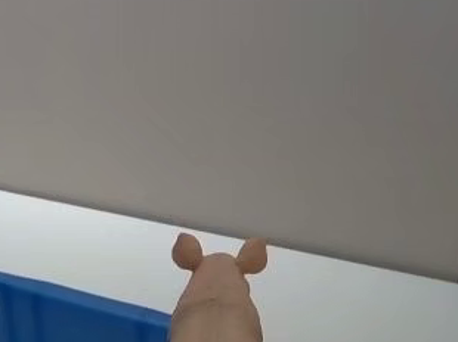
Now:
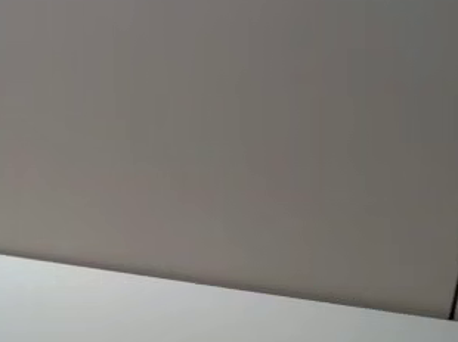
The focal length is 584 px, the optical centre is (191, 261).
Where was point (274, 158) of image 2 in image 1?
[302, 113]
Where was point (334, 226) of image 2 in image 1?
[356, 184]
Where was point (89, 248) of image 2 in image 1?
[116, 192]
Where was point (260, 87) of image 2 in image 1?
[294, 42]
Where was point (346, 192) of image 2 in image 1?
[370, 151]
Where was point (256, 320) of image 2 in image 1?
[272, 270]
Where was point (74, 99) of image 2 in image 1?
[112, 44]
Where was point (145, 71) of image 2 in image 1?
[183, 20]
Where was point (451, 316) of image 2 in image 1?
out of view
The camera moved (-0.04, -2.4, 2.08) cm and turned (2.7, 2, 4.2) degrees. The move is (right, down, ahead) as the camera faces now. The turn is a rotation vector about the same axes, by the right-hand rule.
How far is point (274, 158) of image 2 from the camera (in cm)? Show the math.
Same point in image 1: (302, 113)
Lens distortion: small
Corrected for the turn = (302, 113) rotated by (-2.7, -2, -4.2) degrees = (270, 136)
Disparity in y = 136 - 158 = -22 px
Pixels from centre = 136 - 261 = -125 px
Depth = (focal length · move down - pixels from centre · move ahead) / disparity = (584 · (-2.4) - (-125) · 2.08) / (-22) = (-1401.6 - (-260)) / (-22) = -1141.6 / (-22) = 51.9 cm
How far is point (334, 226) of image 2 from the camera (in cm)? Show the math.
Same point in image 1: (356, 184)
Lens distortion: small
Corrected for the turn = (356, 184) rotated by (-2.7, -2, -4.2) degrees = (328, 201)
Disparity in y = 201 - 226 = -25 px
Pixels from centre = 201 - 261 = -60 px
Depth = (focal length · move down - pixels from centre · move ahead) / disparity = (584 · (-2.4) - (-60) · 2.08) / (-25) = (-1401.6 - (-124.8)) / (-25) = -1276.8 / (-25) = 51.1 cm
